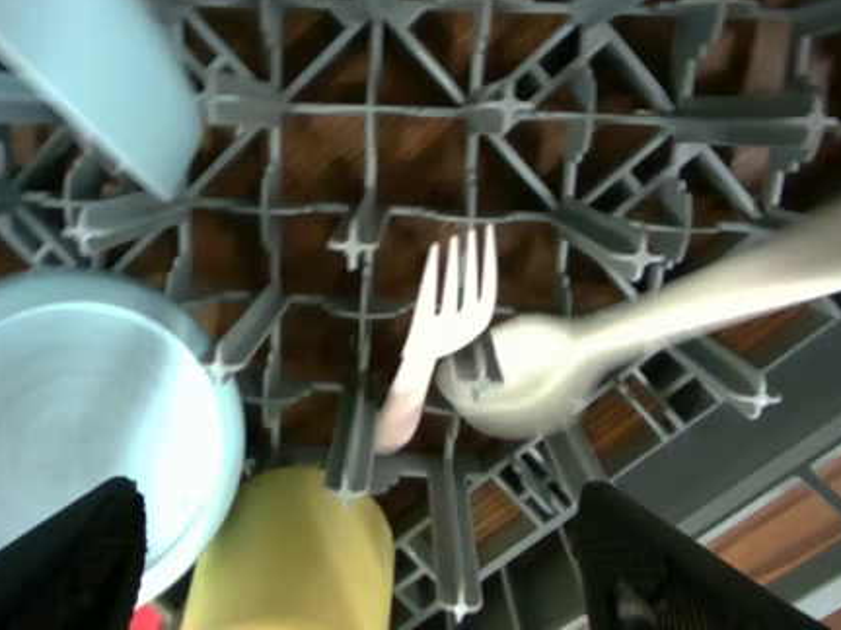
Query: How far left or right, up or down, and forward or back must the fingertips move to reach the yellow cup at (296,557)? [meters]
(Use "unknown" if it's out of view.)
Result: left: 0.022, down: 0.108, forward: 0.086
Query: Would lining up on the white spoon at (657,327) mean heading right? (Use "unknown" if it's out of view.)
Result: yes
